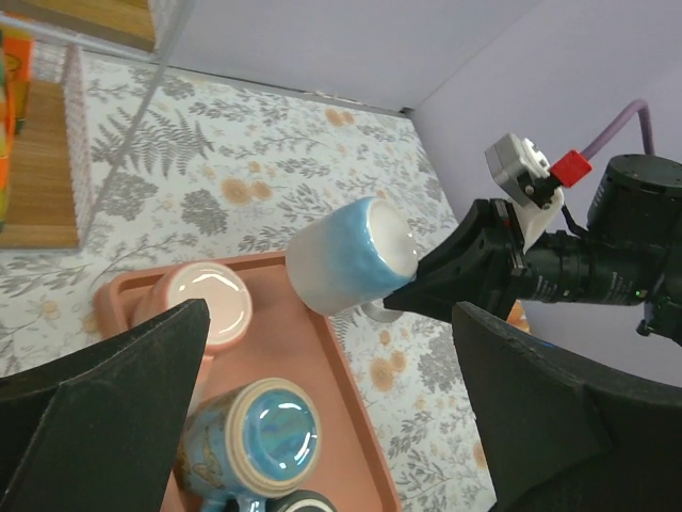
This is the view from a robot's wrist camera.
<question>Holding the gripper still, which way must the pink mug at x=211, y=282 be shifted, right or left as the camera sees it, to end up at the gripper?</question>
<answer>right</answer>
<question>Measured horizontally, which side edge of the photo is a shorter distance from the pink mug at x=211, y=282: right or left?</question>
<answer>left</answer>
